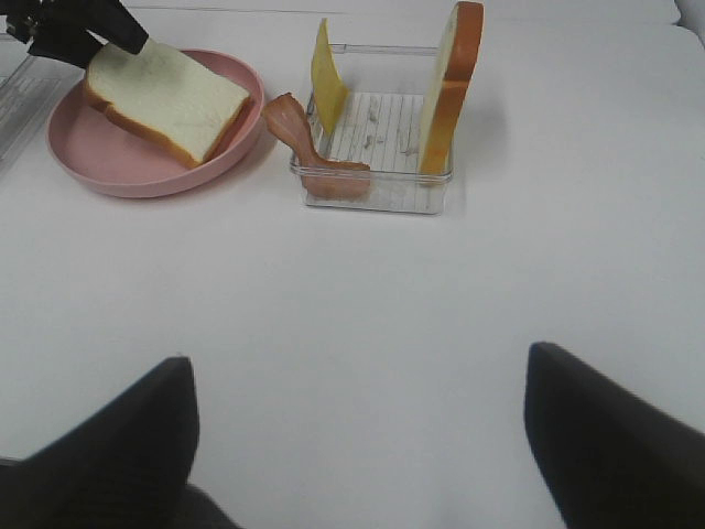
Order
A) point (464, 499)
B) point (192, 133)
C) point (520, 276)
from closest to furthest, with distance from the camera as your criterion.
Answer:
1. point (464, 499)
2. point (520, 276)
3. point (192, 133)

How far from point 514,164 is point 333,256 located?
0.193m

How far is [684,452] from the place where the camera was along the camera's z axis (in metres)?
0.075

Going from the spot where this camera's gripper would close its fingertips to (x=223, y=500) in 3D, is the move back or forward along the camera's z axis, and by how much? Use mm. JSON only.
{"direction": "forward", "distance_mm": 209}

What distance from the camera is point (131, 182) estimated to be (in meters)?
0.501

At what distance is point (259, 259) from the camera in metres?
0.446

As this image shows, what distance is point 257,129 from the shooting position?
1.698 ft

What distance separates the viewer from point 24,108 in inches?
23.07

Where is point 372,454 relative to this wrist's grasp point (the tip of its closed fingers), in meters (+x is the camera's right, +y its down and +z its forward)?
(0.012, 0.099, 0.223)

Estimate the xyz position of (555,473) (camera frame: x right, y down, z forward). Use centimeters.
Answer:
(4.3, 4.8, 11.7)

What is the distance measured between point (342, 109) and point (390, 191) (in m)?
0.154

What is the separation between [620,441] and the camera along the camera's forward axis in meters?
0.091

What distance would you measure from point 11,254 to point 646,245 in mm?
513

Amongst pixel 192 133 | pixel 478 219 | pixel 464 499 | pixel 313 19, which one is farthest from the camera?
pixel 313 19

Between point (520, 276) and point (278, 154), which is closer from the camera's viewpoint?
point (520, 276)

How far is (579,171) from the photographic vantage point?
0.495 meters

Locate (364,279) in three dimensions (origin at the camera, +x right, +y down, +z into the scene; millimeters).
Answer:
(8, 28, 429)

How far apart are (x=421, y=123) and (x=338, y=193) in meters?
0.122

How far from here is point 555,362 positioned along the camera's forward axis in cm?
11.4

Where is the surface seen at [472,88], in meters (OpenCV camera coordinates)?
(0.125, -0.163, 0.581)

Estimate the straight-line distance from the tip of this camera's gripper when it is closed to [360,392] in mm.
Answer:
258

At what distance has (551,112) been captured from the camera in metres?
0.550

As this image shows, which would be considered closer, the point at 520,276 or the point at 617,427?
the point at 617,427

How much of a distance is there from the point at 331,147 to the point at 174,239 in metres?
0.171

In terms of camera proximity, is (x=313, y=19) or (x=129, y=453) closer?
(x=129, y=453)

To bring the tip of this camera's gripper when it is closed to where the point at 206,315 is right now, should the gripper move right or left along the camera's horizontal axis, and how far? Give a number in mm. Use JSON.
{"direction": "left", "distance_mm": 110}

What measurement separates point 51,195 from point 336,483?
1.193ft
